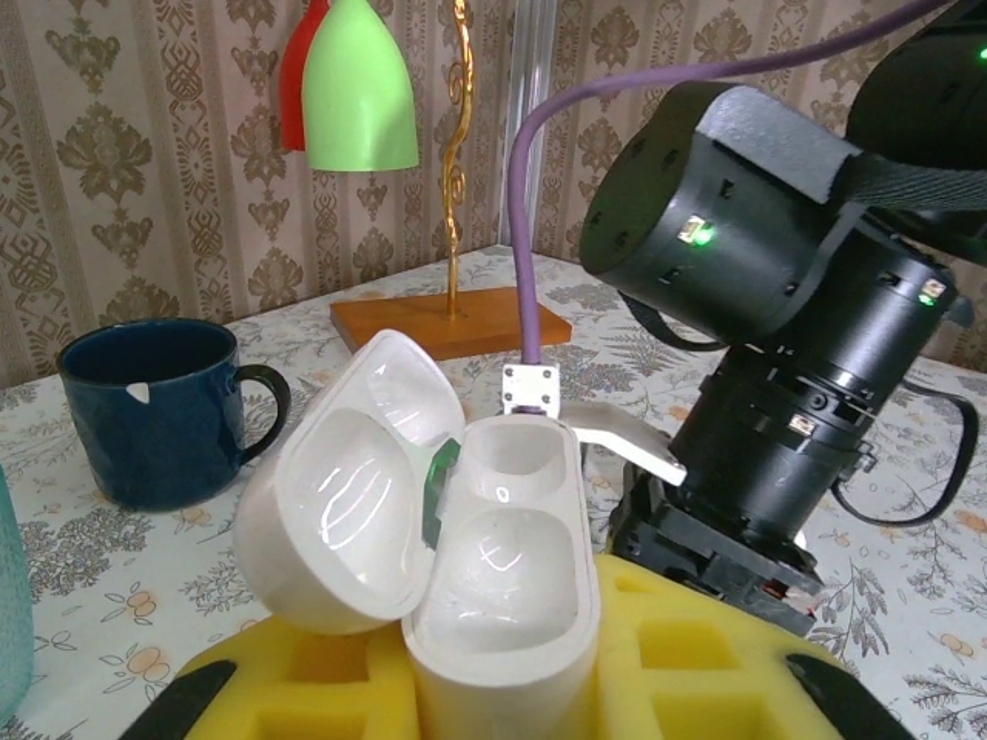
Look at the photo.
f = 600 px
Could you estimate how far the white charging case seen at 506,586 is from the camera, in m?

0.066 meters

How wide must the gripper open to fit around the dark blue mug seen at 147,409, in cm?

10.7 centimeters

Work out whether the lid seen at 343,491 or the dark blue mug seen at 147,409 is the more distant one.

The dark blue mug

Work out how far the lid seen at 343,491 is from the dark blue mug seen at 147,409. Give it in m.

0.292 meters

